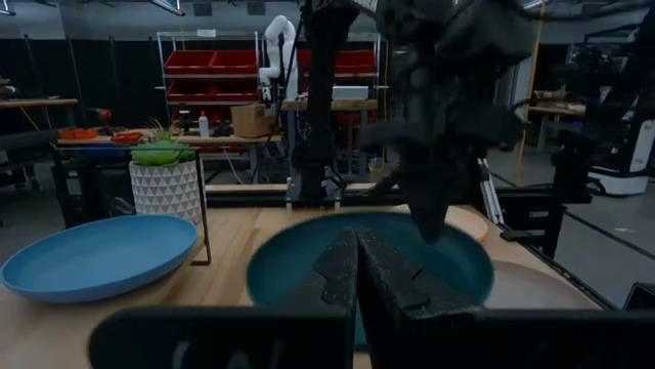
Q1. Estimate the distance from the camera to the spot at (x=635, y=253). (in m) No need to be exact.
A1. The spot at (x=635, y=253) sits about 2.4 metres away.

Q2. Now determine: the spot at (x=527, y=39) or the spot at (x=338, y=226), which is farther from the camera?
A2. The spot at (x=338, y=226), I'd say.

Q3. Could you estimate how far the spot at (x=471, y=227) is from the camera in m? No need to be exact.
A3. The depth is 0.6 metres.

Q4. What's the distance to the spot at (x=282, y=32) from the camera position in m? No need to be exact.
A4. About 2.4 metres from the camera.

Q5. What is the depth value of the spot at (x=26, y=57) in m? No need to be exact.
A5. Roughly 3.8 metres from the viewpoint.

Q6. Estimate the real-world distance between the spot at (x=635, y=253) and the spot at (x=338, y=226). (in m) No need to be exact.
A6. I'd say 3.0 metres.

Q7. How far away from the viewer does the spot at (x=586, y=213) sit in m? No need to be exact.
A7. 3.1 metres, roughly.

